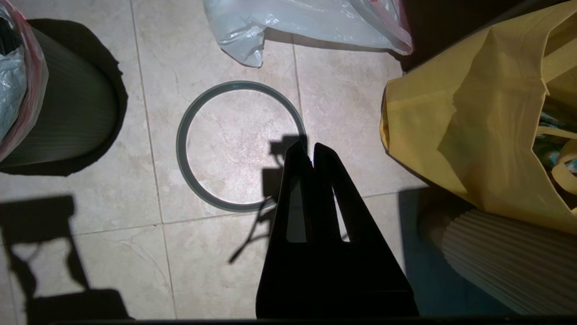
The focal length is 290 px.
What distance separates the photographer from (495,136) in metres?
0.356

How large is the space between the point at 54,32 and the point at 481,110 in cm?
74.7

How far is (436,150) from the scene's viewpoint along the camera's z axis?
480mm

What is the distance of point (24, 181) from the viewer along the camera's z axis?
56.3 cm

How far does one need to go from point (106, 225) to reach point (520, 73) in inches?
27.31

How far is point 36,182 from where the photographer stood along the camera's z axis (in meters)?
0.564

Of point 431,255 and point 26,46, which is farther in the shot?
point 431,255

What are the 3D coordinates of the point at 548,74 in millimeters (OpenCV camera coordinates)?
(275, -95, 305)

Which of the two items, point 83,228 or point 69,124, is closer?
point 69,124

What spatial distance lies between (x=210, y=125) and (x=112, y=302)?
41.2 cm

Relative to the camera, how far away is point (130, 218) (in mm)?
577

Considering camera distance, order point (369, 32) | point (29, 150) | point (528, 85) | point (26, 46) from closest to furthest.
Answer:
point (528, 85) < point (26, 46) < point (29, 150) < point (369, 32)

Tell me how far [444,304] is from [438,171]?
12.93 inches

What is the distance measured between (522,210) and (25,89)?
0.604 m

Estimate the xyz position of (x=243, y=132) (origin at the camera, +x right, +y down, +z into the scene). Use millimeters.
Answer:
(-92, -63, 583)

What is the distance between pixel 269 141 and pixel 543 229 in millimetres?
445

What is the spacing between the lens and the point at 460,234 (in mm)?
474

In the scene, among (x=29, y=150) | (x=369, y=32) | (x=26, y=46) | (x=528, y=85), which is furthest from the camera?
(x=369, y=32)

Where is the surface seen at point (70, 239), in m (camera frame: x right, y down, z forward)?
(-0.436, 0.153, 0.573)

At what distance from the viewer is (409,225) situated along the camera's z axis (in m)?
0.612

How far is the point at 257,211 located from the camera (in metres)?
0.592

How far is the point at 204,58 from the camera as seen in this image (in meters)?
0.571

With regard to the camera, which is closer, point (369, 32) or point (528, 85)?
point (528, 85)
